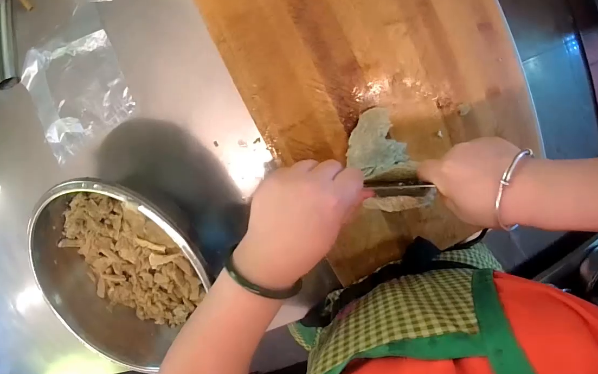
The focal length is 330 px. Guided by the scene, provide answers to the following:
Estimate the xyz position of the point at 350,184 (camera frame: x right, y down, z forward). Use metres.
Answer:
(0.041, -0.002, 0.262)

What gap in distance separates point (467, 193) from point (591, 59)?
1.52 m

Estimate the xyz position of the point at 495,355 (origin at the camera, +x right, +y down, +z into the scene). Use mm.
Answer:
(113, 100, 151)

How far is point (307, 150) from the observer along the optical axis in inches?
14.42

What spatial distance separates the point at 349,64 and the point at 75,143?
1.235 ft

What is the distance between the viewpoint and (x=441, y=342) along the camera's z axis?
0.598ft

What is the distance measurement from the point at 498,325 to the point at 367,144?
0.768 ft

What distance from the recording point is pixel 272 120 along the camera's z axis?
355 mm

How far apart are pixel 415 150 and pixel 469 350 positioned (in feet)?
0.82

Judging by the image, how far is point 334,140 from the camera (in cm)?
36.3

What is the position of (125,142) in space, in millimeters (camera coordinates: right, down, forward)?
(-258, -65, 443)

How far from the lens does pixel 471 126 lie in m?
0.35

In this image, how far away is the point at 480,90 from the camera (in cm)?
33.7

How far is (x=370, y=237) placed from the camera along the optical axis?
0.41m

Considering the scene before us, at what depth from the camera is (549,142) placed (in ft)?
3.67

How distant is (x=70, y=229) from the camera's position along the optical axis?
368mm
